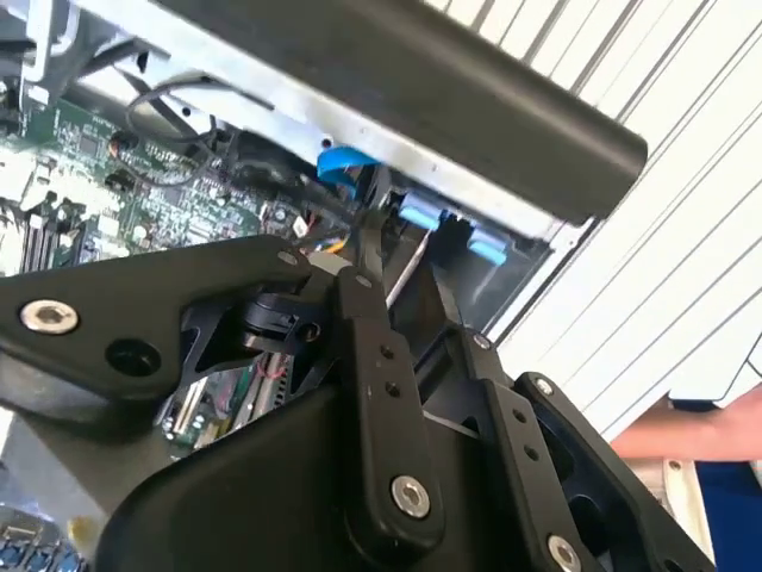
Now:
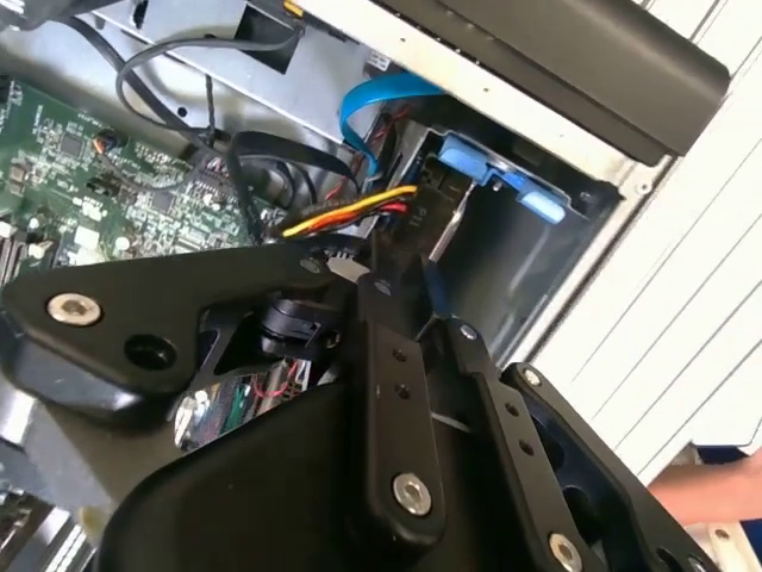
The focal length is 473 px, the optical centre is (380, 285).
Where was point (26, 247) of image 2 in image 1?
[57, 237]
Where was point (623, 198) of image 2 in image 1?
[553, 251]
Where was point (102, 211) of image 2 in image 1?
[120, 203]
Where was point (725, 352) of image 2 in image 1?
[694, 326]
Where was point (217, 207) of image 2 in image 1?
[222, 201]
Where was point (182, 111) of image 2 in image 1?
[186, 111]
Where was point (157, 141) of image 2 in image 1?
[165, 140]
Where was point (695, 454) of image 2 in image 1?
[669, 401]
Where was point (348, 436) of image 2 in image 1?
on the gripper
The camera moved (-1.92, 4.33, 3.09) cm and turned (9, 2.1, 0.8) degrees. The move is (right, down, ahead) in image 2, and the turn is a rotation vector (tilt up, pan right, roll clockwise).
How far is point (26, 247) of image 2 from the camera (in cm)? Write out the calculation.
Match in image 1: (57, 237)
Lens distortion: small
Without the rotation = (57, 237) rotated by (-9, -2.1, -0.8) degrees = (32, 316)
Parallax in y = 316 − 247 = 69 px
Pixels from centre = 316 − 285 = 31 px
Depth = (focal length × move down − pixels from centre × move ahead) ÷ parallax = (473 × 4.33 − 31 × 3.09) ÷ 69 = (2048.09 − 95.79) ÷ 69 = 1952.3 ÷ 69 = 28.3 cm
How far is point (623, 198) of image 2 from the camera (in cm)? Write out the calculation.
Match in image 1: (553, 251)
Lens distortion: small
Without the rotation = (553, 251) rotated by (-9, -2.1, -0.8) degrees = (534, 323)
Parallax in y = 323 − 198 = 125 px
Pixels from centre = 323 − 285 = 38 px
Depth = (focal length × move down − pixels from centre × move ahead) ÷ parallax = (473 × 4.33 − 38 × 3.09) ÷ 125 = (2048.09 − 117.42) ÷ 125 = 1930.67 ÷ 125 = 15.4 cm
